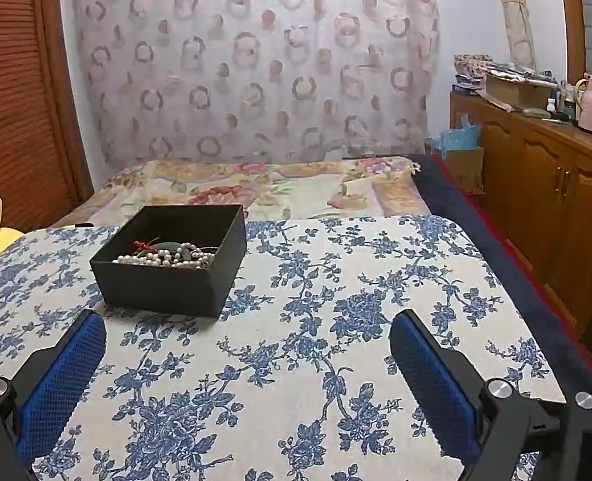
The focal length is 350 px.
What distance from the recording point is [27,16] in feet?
2.686

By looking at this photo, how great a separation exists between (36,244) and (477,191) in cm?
196.5

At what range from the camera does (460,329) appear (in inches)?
11.19

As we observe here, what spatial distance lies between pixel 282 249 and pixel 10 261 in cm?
41.1

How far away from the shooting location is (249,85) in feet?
6.517

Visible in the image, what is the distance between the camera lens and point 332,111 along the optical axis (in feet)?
6.834

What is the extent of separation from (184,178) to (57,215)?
56.7 cm

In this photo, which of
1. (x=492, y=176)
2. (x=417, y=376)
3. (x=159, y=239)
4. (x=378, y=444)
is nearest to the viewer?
(x=417, y=376)

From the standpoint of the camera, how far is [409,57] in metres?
1.880

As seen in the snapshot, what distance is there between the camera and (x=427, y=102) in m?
2.053

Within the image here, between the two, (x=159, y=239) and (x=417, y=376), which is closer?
(x=417, y=376)

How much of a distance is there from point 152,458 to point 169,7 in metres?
2.283

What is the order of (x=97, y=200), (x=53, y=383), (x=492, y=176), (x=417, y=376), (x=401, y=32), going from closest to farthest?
(x=53, y=383) → (x=417, y=376) → (x=97, y=200) → (x=492, y=176) → (x=401, y=32)

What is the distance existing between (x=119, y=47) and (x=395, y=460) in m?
2.422

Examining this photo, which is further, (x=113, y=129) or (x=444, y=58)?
(x=113, y=129)

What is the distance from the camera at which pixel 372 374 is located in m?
0.254

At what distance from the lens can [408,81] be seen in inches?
76.94

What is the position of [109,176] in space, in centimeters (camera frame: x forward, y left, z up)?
(223.1, 133.0, 45.1)

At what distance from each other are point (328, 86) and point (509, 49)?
132.8cm

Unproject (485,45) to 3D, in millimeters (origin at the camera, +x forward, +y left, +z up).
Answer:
(1828, -1314, 1239)

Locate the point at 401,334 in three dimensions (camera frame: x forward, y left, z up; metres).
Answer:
(0.103, -0.033, -0.029)

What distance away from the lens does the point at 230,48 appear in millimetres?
1867

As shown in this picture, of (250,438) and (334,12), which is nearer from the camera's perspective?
(250,438)
